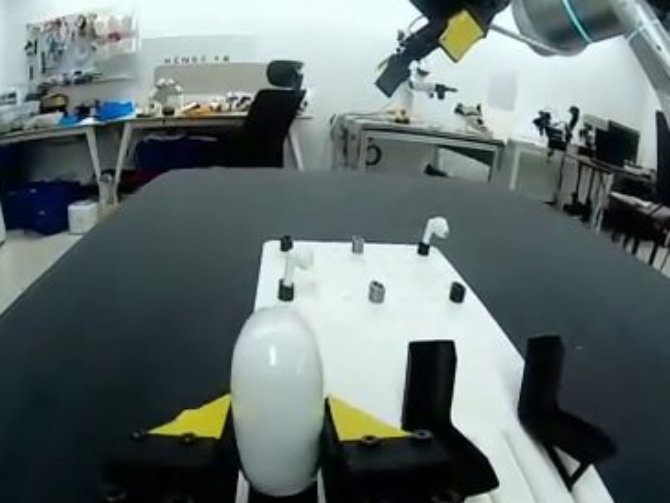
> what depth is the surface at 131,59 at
Roughly 2.51 m.
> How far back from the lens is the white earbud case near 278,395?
The white earbud case near 278,395 sits about 0.09 m away.
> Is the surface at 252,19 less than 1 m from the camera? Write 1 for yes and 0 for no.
0
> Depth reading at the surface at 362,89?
I'd estimate 2.90 m.
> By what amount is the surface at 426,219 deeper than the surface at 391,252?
The gap is 0.13 m.
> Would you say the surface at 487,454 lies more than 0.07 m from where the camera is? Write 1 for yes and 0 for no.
1
